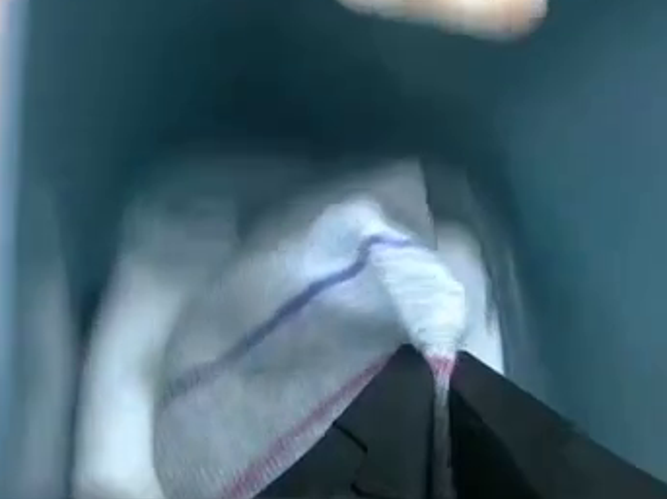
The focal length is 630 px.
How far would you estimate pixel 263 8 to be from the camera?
6.46 inches

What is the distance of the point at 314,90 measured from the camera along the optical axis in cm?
19.7

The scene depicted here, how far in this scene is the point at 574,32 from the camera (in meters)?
0.182

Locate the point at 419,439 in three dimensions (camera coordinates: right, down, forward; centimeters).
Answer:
(1.0, 2.2, 7.2)

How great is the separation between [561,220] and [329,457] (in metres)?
0.177

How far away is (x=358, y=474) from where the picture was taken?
62mm

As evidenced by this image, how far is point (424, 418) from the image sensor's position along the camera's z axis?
0.249 feet

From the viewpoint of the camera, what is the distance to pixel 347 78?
0.194 m

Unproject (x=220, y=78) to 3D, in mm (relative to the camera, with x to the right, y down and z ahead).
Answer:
(-32, -49, 185)

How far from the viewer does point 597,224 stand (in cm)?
21.1

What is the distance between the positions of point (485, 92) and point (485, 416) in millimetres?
148

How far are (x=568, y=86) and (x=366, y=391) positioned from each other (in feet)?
0.492

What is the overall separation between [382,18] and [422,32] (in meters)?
0.013

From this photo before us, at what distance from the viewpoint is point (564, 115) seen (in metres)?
0.203

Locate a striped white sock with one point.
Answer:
[284,329]
